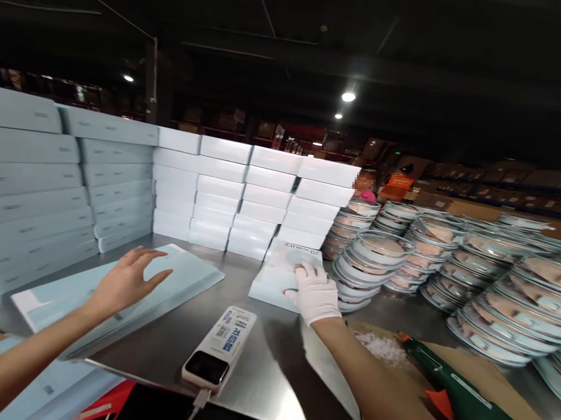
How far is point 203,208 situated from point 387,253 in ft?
1.785

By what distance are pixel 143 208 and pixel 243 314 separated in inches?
20.75

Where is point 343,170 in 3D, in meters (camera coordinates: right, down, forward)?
(0.150, -0.126, 0.448)

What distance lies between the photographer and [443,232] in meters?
0.540

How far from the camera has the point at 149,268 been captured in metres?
0.437

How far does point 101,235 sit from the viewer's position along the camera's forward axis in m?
0.501

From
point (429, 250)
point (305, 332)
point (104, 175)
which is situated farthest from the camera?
point (429, 250)

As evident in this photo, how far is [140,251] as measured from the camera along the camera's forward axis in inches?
13.58

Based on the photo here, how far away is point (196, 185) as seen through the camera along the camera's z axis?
1.859 feet

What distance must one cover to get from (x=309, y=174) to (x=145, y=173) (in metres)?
0.495

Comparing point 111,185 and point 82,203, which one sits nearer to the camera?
point 82,203

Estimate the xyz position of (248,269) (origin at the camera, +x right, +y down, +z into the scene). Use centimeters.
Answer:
(-11.5, 27.9, 65.4)

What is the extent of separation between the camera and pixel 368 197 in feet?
4.999

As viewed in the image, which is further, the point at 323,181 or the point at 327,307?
the point at 323,181

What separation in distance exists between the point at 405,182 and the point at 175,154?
13.218ft

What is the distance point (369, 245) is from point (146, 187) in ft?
2.214

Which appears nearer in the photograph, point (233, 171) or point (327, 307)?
point (327, 307)

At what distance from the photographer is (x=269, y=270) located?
44.9 centimetres

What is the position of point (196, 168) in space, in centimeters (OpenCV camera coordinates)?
(-24.7, -16.4, 54.5)

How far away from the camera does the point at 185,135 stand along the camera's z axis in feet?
1.636

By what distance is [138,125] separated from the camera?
44.7 centimetres

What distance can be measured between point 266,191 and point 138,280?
0.378 m

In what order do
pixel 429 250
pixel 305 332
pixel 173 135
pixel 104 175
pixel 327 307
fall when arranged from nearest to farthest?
pixel 327 307 → pixel 305 332 → pixel 104 175 → pixel 173 135 → pixel 429 250
